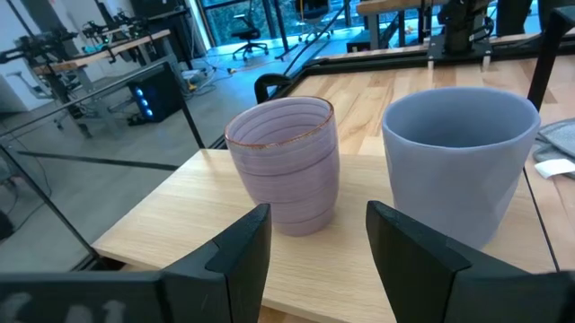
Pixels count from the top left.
Question: Which side of the lilac mug at x=287, y=161, right or left from the camera's view, is farther from the blue mug at x=458, y=161 for a hand to reach in?
Answer: left

Question: If the robot finishes with the lilac mug at x=287, y=161 and moves on to the blue mug at x=458, y=161, is its sideways motion in the image to the right or left?
Answer: right

